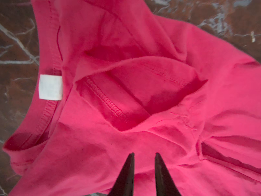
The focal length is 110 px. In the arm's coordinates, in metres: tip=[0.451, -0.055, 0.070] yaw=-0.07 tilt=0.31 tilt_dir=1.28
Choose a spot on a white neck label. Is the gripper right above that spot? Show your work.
White neck label: at (51, 87)
Spot straight below the gripper: (141, 134)
Gap right in the image ≈ -0.100 m
Gap up in the image ≈ 0.056 m
Image right, in the arm's axes = (cos(yaw), sin(yaw)) = (cos(-0.07), sin(-0.07)) = (0.998, -0.070)
Image up, in the arm's axes = (-sin(yaw), cos(yaw)) = (0.070, 0.998)
Move = gap right × image right + gap up × image up = -0.100 × (0.998, -0.070) + 0.056 × (0.070, 0.998) = (-0.096, 0.063) m
Target = tip + move = (0.451, -0.055) + (-0.096, 0.063) = (0.355, 0.008) m
Length of the move = √((-0.096)² + 0.063²) = 0.115 m
Lined up (within 0.02 m)? 0.115 ≥ 0.02, so no
